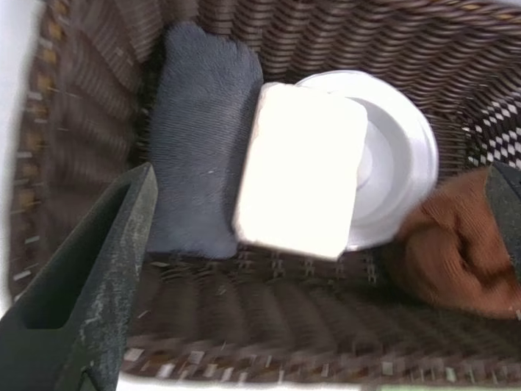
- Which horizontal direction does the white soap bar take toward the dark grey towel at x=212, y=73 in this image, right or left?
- Left.
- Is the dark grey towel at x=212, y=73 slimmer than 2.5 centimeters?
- No.
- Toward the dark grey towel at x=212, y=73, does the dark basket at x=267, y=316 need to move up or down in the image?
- Up.
